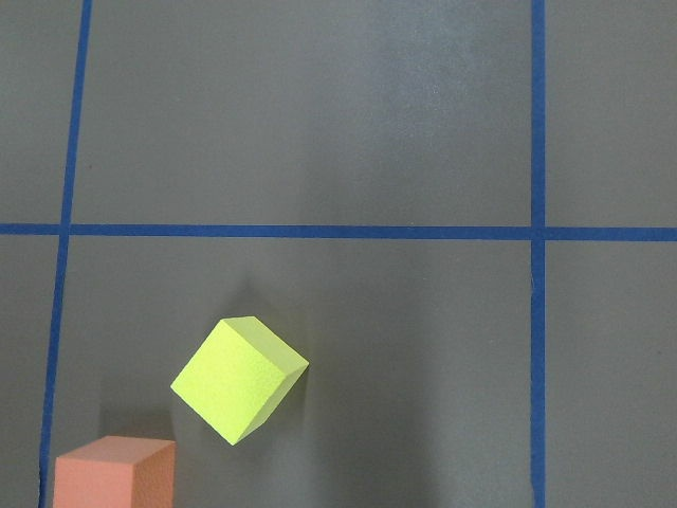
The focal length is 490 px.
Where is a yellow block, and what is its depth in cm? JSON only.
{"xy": [243, 369], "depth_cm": 33.0}
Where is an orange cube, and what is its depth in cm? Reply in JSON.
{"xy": [116, 471], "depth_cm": 34.1}
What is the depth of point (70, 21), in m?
0.456
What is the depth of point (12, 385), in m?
0.432
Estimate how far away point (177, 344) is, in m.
0.407
